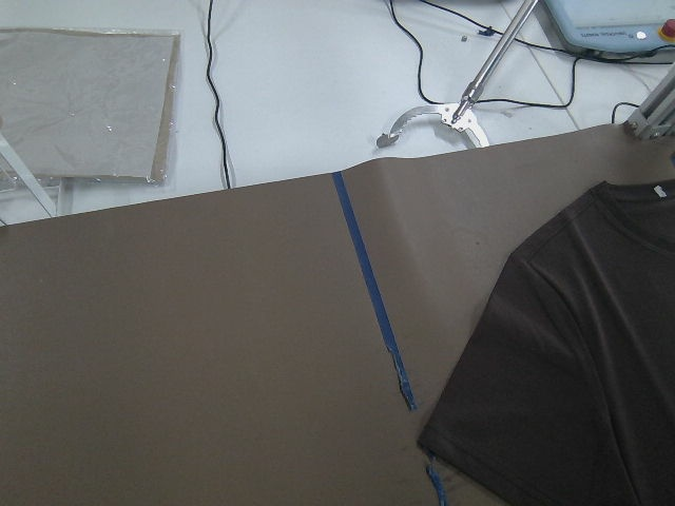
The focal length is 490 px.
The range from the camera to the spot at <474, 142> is 68.4 centimetres.
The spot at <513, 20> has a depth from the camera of 75.7 centimetres.
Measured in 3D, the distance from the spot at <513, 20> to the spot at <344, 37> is 26.2 centimetres.
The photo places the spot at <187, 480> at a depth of 38.4 centimetres.
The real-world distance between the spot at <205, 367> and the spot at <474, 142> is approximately 47.4 centimetres.
